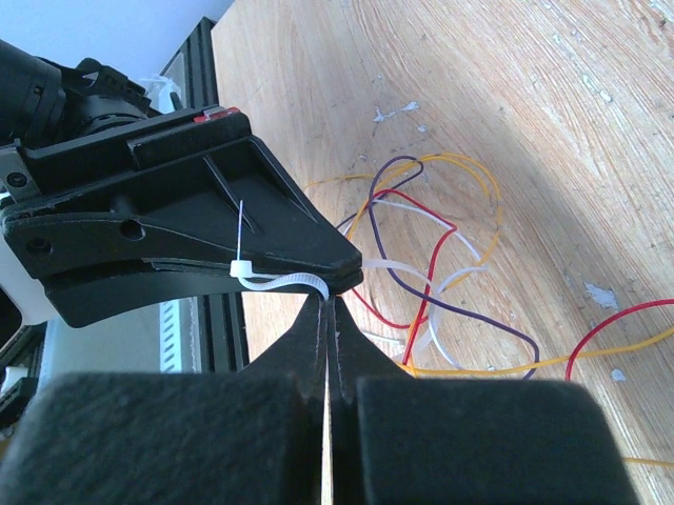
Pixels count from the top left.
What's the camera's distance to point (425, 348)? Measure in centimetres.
It's roughly 24.2 cm from the lens.
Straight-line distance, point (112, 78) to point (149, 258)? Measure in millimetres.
That's roughly 164 mm.
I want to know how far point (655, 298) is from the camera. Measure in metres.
Around 0.177 m.
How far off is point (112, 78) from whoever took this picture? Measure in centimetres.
Roughly 25.3 cm.
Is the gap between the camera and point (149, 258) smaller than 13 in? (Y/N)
Y
